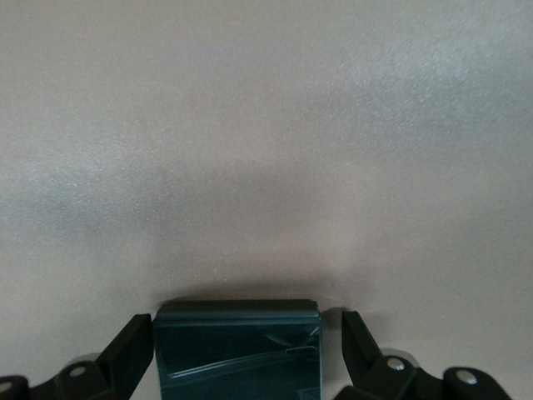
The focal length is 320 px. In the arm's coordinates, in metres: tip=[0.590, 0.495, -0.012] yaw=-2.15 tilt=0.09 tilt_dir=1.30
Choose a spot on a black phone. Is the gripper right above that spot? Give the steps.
Black phone: pixel (237, 350)
Spot straight below the gripper: (247, 318)
Offset right in the image ≈ 0.001 m
Offset up in the image ≈ 0.003 m
Image right, in the arm's axes = (cos(yaw), sin(yaw)) = (cos(-2.15), sin(-2.15)) = (-0.547, -0.837)
Image up, in the arm's axes = (-sin(yaw), cos(yaw)) = (0.837, -0.547)
Move = offset right × image right + offset up × image up = 0.001 × (-0.547, -0.837) + 0.003 × (0.837, -0.547) = (0.002, -0.002) m
New position = tip + move = (0.590, 0.495) + (0.002, -0.002) = (0.592, 0.493) m
Distance to move = √(0.002² + (-0.002)²) = 0.003 m
Lined up (within 0.02 m)? 0.003 < 0.02, so yes
